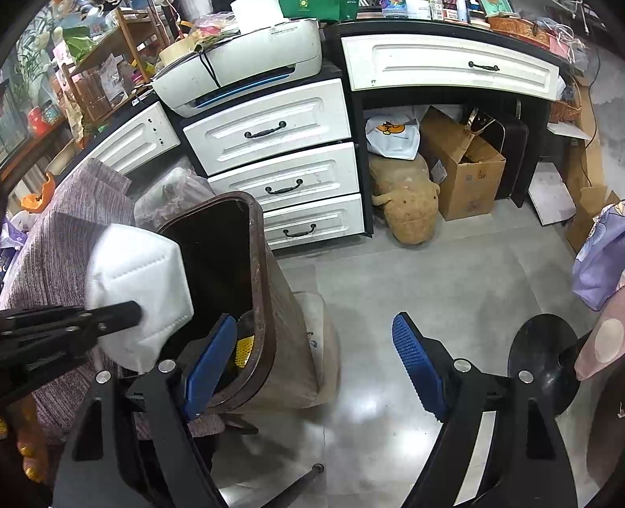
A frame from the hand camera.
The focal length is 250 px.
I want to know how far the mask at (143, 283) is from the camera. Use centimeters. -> ~15.1 centimeters
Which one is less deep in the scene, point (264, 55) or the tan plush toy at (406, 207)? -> point (264, 55)
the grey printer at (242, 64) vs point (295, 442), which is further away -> point (295, 442)
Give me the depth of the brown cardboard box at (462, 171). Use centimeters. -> ~69.0 centimeters
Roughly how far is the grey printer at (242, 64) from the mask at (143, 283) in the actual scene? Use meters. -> ~0.491 meters
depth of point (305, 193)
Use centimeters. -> ~71.4 centimeters
